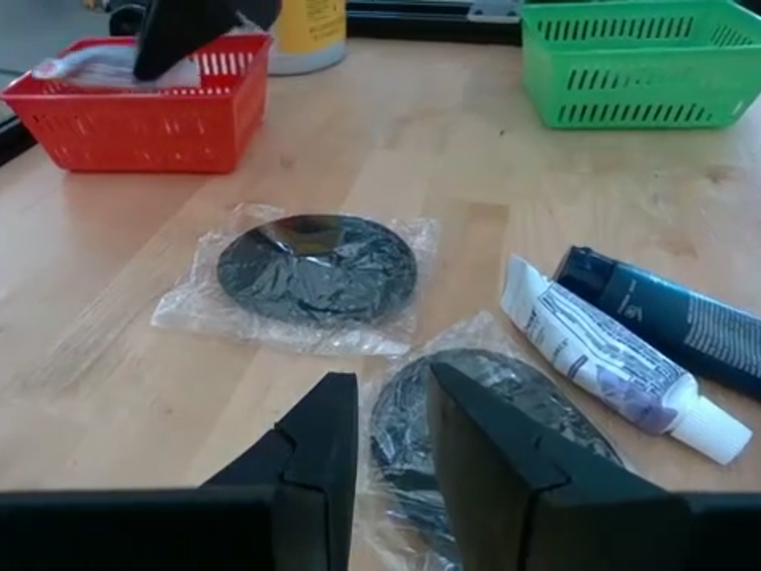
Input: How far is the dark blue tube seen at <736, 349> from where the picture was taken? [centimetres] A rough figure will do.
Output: ~19 centimetres.
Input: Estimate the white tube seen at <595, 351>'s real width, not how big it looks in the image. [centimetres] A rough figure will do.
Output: ~3 centimetres.
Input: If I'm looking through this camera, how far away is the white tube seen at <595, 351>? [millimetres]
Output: ~188 millimetres.
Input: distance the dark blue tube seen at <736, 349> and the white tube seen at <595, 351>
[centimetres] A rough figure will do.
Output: ~6 centimetres.
